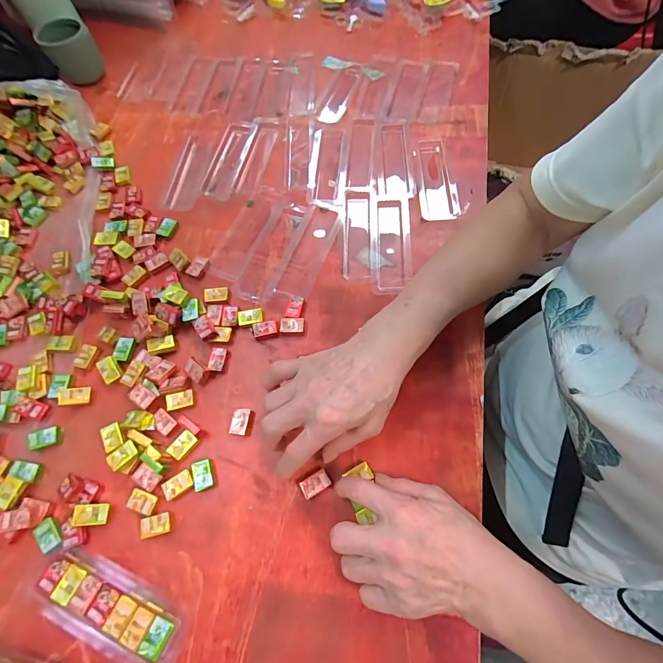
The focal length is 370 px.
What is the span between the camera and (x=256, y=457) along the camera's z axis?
13.95 inches

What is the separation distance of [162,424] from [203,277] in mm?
167

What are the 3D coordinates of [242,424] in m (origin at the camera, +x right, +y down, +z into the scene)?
(-0.082, 0.090, 0.360)

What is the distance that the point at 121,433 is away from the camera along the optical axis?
0.37m

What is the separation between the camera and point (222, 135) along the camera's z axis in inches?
21.27

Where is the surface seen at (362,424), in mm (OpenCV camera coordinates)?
(27, 76, 296)

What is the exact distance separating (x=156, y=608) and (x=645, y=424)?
0.39 metres

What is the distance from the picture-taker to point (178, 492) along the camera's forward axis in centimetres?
34.2

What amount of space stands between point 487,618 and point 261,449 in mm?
225

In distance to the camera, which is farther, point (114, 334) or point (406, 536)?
point (114, 334)

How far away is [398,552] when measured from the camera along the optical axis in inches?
9.79

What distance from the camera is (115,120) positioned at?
580 mm

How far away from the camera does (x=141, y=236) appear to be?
47.1cm

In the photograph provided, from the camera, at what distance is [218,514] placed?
337 mm

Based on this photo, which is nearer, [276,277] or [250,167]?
[276,277]

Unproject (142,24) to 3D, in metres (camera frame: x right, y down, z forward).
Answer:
(-0.316, -0.524, 0.685)

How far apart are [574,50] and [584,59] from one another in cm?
3.1

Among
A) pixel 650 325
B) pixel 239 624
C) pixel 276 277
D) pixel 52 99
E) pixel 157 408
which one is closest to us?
pixel 650 325

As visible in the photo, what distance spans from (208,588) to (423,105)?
623 millimetres

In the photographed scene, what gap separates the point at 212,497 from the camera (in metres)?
0.34

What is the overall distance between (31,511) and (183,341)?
19.2 cm

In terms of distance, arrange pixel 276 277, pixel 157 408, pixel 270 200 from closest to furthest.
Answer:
pixel 157 408 → pixel 276 277 → pixel 270 200

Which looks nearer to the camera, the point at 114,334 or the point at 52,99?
the point at 114,334
